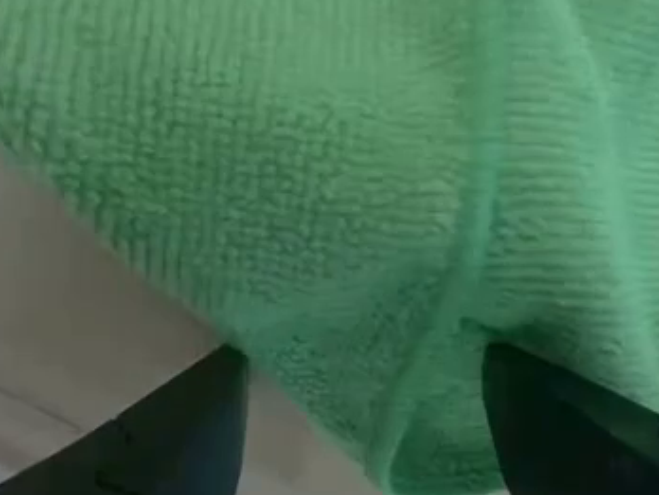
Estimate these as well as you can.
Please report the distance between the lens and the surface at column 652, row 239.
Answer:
12.1 cm
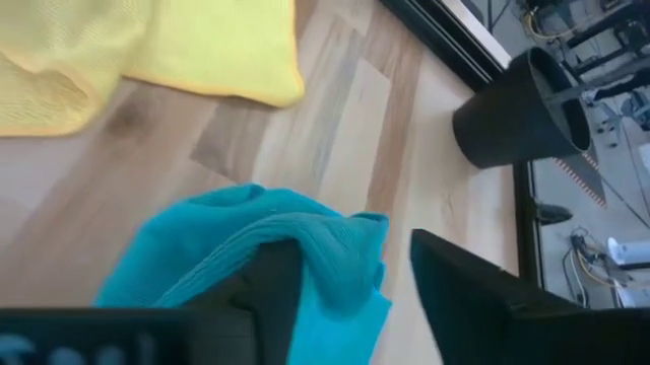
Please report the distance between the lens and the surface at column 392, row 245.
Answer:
26.6 cm
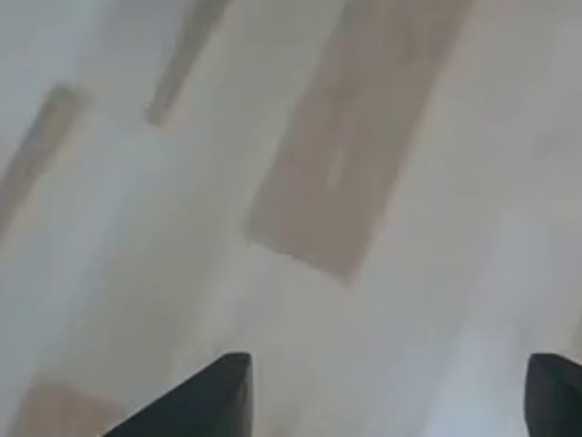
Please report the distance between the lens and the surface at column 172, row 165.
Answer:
27.2 cm
